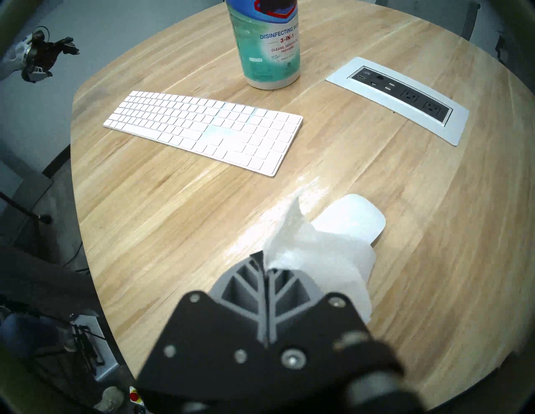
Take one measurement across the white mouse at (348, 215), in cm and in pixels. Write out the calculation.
Physical size ≈ 6.7 cm
Edge pixels: (324, 209), (385, 224)
Apparent size = √((385 - 324)² + (224 - 209)²) = 63 px
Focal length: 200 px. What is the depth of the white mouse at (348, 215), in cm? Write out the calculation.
Distance = focal length · physical size / apparent size = 200 · 6.7 / 63 = 21.3 cm
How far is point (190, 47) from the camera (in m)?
0.516
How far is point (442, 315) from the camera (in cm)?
16.6
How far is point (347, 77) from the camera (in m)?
0.349
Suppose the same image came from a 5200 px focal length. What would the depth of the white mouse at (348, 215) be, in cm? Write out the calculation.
Distance = focal length · physical size / apparent size = 5200 · 6.7 / 63 = 553.0 cm
